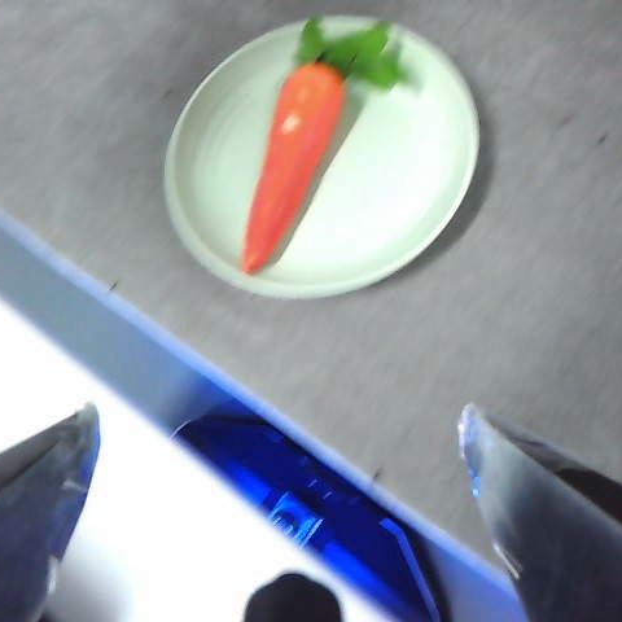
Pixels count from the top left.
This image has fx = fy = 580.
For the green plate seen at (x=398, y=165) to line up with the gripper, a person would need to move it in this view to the left.
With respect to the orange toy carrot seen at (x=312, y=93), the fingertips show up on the left side of the frame.
